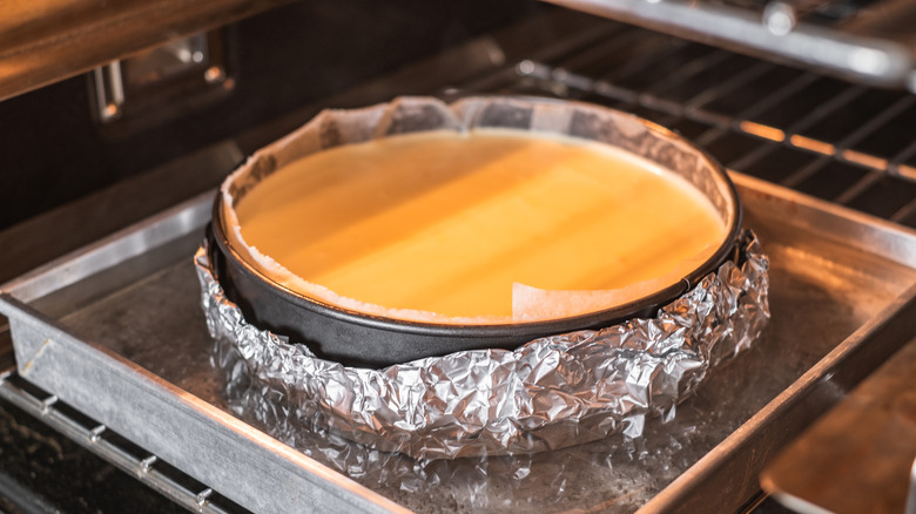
<question>Report the depth value at the crumpled foil. Answer in meters. Digits only.</question>
<answer>0.732</answer>
<question>The surface at x=439, y=297 — depth? Answer in meters. Digits only.</question>
<answer>0.799</answer>
<question>For the log: distance between the crumpled foil seen at x=500, y=381 and the surface at x=439, y=297? Answer in meters. Digits only.</question>
<answer>0.081</answer>
<question>At what distance from the camera does the surface at x=438, y=441 appear? Answer in meters. Digits only.</question>
<answer>0.751</answer>
<question>How much is the distance from the surface at x=331, y=357 to the surface at x=278, y=69? Answer in meters. Digits only.</question>
<answer>0.335</answer>
<question>Does the surface at x=278, y=69 appear closer to the camera than the surface at x=331, y=357 in this picture? Write 1 for yes and 0 for no.</question>
<answer>0</answer>
